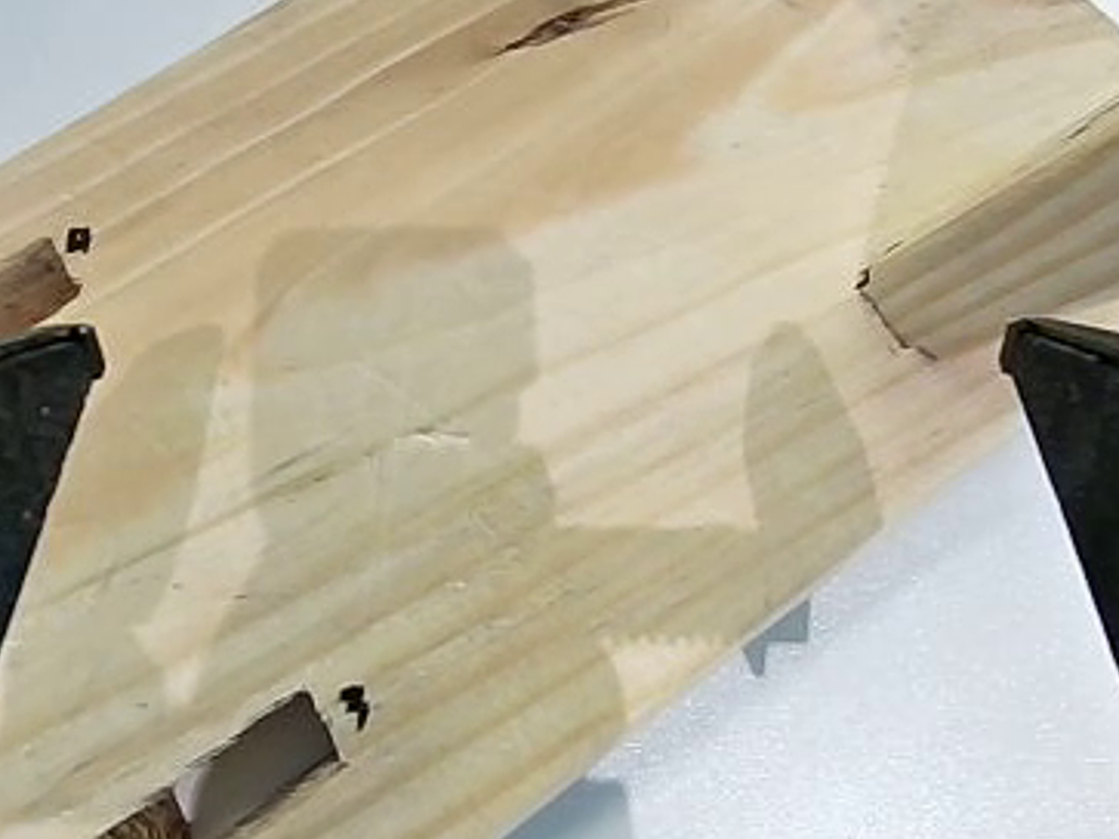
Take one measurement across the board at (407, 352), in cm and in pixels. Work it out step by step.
Actual size ≈ 13.8 cm
Endpoints: (221, 39), (630, 726)
Apparent size = √((630 − 221)² + (726 − 39)²) = 800 px
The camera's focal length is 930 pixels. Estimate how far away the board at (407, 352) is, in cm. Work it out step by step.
Distance = focal length × actual size ÷ apparent size = 930 × 13.8 ÷ 800 = 16.0 cm
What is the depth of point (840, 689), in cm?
15.1
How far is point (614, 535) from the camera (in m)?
0.139
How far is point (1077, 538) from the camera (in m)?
0.086
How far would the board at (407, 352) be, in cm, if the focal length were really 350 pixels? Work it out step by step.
Distance = focal length × actual size ÷ apparent size = 350 × 13.8 ÷ 800 = 6.0 cm
